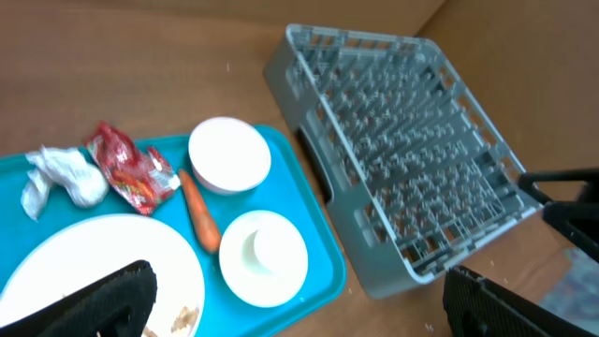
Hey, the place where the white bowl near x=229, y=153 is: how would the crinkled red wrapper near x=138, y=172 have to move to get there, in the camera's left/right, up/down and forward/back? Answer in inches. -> 4.1 inches right, 1.2 inches up and 2.8 inches forward
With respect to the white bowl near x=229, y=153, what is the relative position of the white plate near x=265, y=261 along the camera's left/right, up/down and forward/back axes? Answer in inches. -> 2.7 inches right, 5.1 inches down and 4.9 inches back
